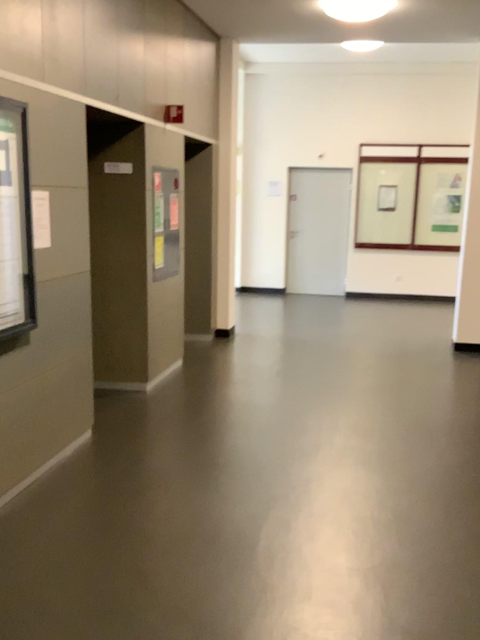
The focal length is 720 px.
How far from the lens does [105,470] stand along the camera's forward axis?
416 cm

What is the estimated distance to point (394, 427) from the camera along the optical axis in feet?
15.9

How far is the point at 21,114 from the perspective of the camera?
3.58m

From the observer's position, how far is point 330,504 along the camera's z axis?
3.72m

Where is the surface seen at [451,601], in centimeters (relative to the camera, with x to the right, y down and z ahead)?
(85, 113, 284)

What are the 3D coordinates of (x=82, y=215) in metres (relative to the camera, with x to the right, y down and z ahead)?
(-0.97, -0.64, 4.54)

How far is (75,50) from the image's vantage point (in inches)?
168

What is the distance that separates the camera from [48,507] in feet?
12.0

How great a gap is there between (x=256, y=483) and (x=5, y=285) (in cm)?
169

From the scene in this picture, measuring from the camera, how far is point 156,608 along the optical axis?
2759 mm

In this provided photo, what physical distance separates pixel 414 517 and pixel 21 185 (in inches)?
100

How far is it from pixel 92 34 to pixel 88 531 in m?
2.88

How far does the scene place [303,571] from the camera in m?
3.05

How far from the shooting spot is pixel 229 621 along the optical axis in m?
2.67

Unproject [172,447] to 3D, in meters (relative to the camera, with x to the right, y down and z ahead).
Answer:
(-0.42, 0.80, 4.51)
